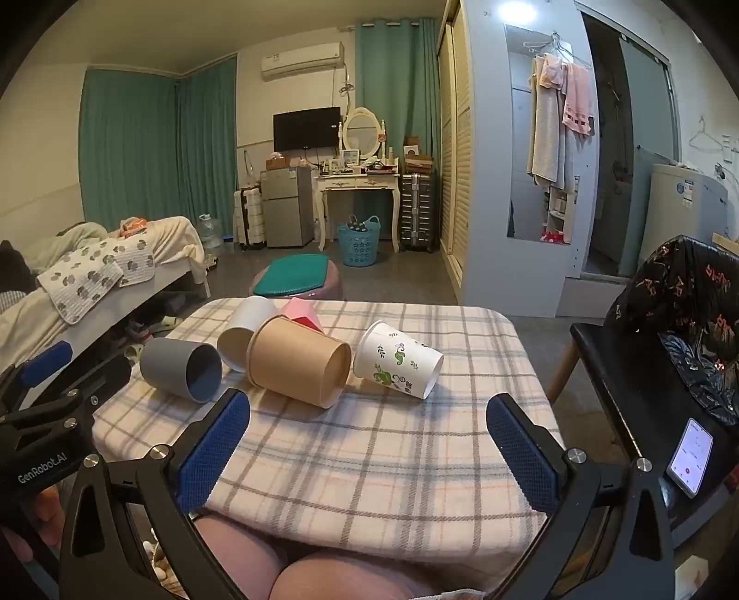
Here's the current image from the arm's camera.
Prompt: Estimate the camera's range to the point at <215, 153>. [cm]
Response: About 273.4 cm

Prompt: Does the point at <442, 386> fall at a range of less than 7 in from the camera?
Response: No

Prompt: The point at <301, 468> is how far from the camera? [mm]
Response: About 223 mm

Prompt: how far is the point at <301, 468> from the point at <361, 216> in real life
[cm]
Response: About 269.6 cm

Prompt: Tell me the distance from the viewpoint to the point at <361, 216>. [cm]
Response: About 270.0 cm

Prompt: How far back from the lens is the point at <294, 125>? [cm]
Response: About 242.8 cm

